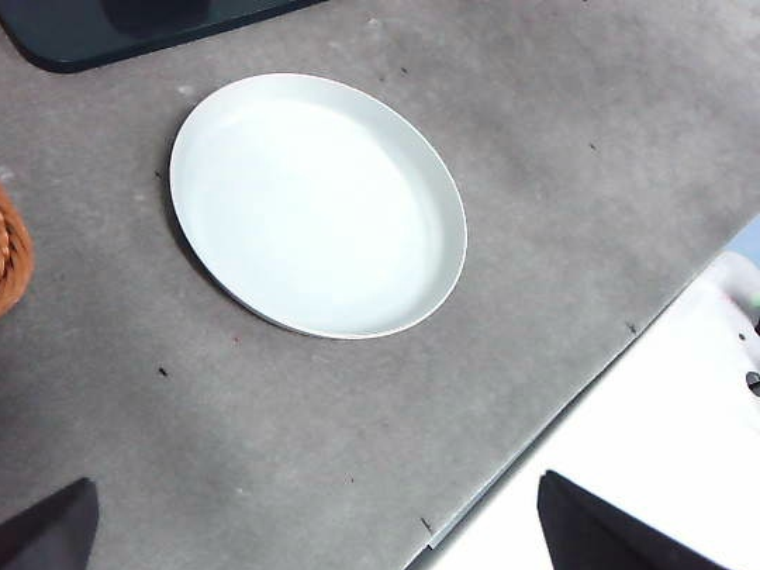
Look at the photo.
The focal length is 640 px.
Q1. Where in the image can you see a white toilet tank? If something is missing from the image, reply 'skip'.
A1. skip

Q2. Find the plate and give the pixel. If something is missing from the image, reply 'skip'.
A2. x=317, y=203

